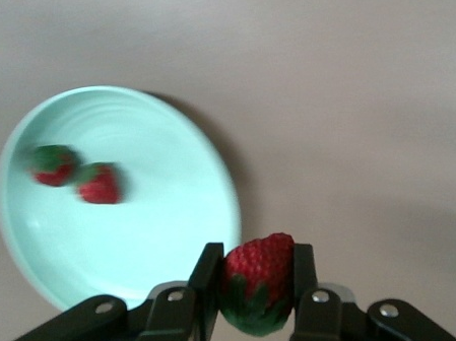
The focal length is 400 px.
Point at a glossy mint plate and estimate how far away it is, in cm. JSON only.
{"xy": [173, 218], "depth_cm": 31.6}
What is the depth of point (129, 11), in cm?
30.2
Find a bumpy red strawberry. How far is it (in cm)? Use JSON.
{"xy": [256, 278], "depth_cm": 13.6}
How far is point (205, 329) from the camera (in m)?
0.127
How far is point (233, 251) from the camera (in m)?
0.149
